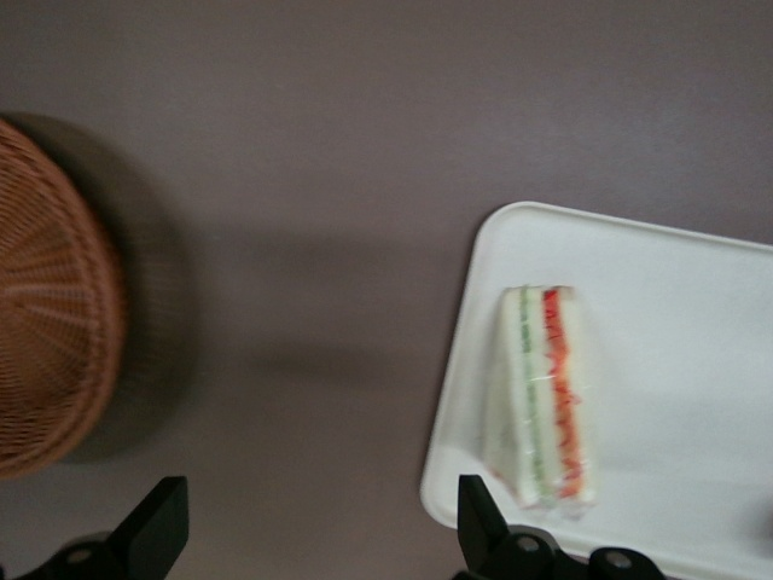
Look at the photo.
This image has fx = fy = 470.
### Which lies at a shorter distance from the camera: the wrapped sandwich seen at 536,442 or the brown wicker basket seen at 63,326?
wrapped sandwich

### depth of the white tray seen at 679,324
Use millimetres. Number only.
340

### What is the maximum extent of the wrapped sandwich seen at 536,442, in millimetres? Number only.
149

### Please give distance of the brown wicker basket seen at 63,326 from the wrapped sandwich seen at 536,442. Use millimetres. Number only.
367

